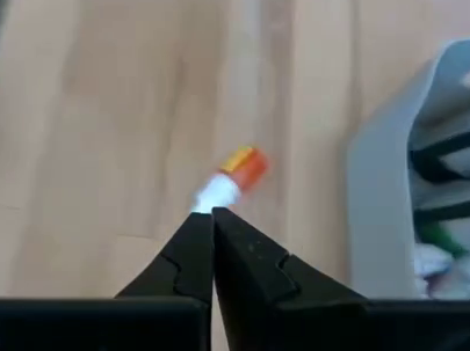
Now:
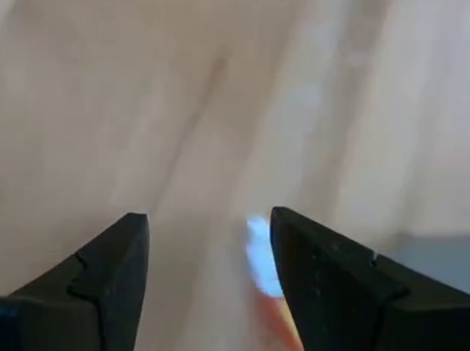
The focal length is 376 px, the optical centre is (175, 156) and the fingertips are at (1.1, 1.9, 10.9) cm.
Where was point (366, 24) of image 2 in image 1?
[278, 5]
